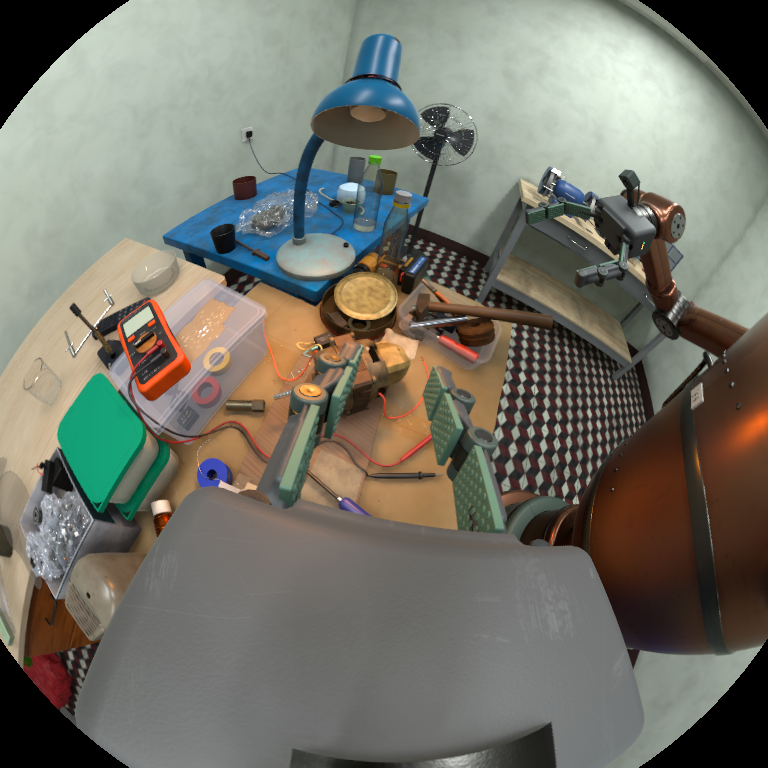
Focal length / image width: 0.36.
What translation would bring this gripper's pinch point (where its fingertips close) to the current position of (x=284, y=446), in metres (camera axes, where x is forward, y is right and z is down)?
(-0.083, -0.039, 0.021)

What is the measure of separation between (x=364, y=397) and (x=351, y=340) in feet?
0.29

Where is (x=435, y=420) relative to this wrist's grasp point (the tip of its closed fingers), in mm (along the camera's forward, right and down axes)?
(-18, 23, 20)

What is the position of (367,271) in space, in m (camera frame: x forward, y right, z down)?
(0.624, -0.039, -0.268)

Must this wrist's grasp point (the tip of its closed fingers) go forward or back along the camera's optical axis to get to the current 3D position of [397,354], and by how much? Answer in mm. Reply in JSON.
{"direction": "forward", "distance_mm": 274}

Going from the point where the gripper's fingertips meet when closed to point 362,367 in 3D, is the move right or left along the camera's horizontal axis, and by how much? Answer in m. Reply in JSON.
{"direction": "left", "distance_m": 0.037}

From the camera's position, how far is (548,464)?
50.37 inches

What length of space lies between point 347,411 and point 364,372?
0.09 metres

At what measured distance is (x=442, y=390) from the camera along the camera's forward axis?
0.515 feet

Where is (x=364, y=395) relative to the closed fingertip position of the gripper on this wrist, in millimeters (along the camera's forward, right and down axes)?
(238, -35, 17)

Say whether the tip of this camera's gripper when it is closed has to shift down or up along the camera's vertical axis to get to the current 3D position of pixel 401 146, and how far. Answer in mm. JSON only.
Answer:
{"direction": "up", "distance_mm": 352}

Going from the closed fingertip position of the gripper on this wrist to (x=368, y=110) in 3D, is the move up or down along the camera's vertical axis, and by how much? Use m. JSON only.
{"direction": "up", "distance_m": 0.350}

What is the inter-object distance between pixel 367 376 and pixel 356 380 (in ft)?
0.06

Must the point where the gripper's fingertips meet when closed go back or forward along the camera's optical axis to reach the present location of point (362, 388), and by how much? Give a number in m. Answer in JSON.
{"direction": "forward", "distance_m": 0.220}

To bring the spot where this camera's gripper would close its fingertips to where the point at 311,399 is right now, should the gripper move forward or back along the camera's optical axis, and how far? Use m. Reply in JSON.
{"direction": "back", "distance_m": 0.064}

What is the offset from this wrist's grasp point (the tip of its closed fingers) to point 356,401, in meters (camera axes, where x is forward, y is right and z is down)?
(0.244, -0.047, 0.026)

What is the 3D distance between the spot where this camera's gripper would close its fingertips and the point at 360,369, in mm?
225

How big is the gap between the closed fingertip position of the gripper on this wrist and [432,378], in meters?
0.03

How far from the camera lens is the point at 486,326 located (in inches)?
21.25

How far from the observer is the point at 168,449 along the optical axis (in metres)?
0.32
